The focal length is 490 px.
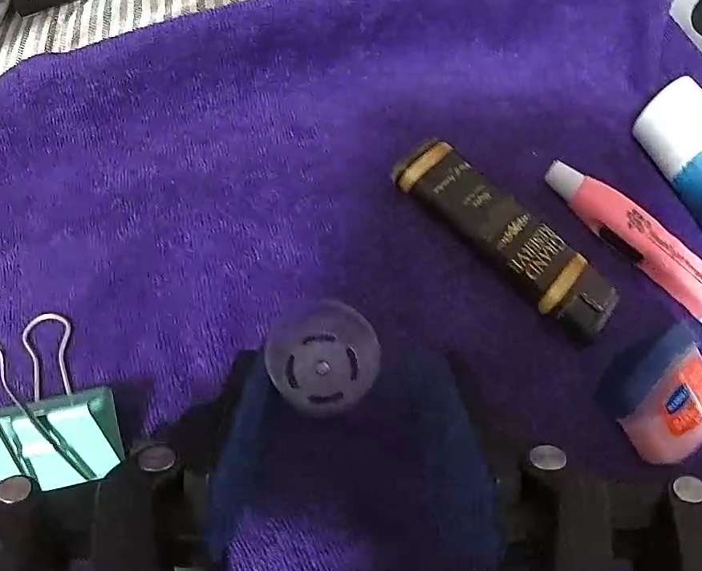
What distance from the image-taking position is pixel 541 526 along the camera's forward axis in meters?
0.068

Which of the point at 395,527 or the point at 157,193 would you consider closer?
the point at 395,527

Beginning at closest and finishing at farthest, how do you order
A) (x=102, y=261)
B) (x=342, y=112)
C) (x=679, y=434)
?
(x=679, y=434) → (x=102, y=261) → (x=342, y=112)

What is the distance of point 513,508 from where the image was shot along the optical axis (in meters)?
0.071

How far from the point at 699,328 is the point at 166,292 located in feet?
0.578

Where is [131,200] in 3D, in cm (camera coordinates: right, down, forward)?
(-7.1, -2.6, 14.7)

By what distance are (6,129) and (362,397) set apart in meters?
0.143

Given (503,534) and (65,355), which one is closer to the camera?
(503,534)

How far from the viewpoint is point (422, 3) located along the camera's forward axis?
0.517 ft

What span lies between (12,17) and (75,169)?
0.474 ft

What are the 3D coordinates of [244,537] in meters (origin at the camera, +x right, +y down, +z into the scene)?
(-0.027, 0.065, 0.113)

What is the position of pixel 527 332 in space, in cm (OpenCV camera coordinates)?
(5.2, 1.5, 13.9)

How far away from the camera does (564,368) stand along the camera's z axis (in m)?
0.135

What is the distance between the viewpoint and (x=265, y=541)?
113 mm

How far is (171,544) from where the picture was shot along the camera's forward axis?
6.4cm

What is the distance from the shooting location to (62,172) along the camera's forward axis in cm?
14.4

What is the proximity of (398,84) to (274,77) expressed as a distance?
4.6 centimetres

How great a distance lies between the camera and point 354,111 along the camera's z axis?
16.5 cm

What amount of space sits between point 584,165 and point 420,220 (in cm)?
7.0

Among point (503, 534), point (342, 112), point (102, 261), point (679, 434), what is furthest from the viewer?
point (342, 112)

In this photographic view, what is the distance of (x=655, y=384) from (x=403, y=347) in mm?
72

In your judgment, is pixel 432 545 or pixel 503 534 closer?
pixel 503 534

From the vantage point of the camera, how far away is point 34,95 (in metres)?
0.129
